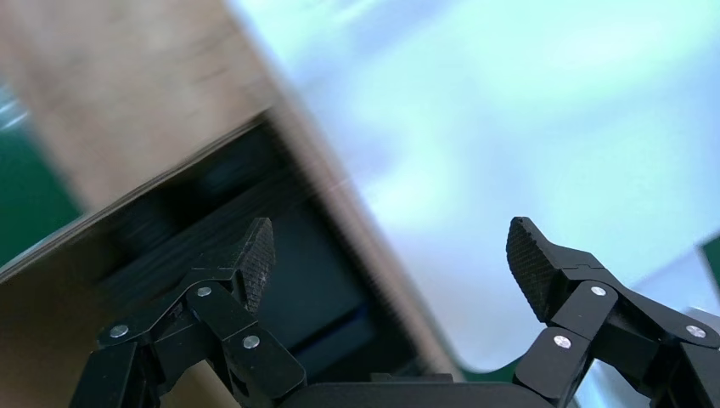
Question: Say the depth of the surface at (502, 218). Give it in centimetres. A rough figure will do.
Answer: Estimated at 28 cm.

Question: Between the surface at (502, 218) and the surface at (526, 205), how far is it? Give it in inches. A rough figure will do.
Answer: About 1 in.

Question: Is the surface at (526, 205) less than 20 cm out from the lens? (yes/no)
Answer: No.

